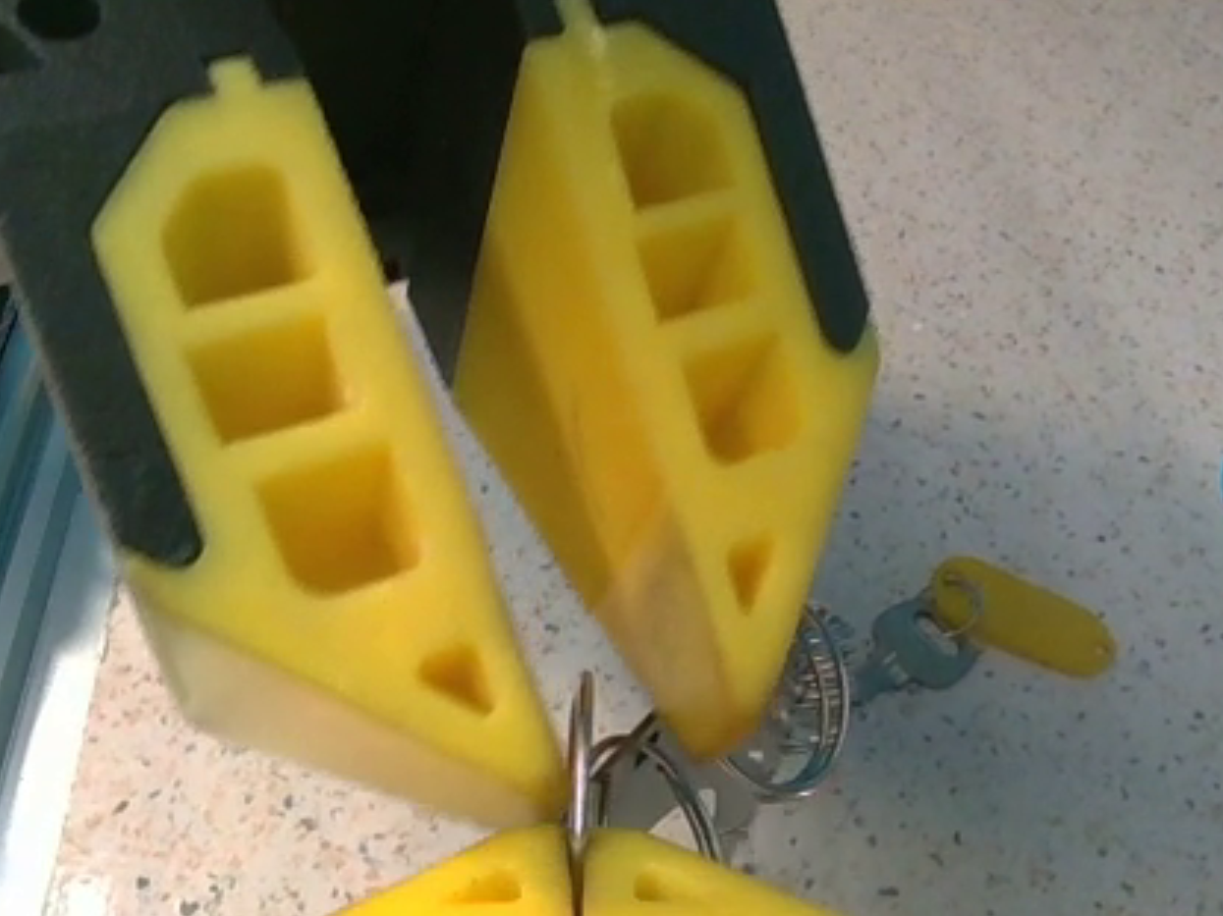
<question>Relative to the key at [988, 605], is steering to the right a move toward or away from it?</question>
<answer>toward</answer>
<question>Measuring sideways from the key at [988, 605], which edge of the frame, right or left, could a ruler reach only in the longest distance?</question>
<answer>left</answer>
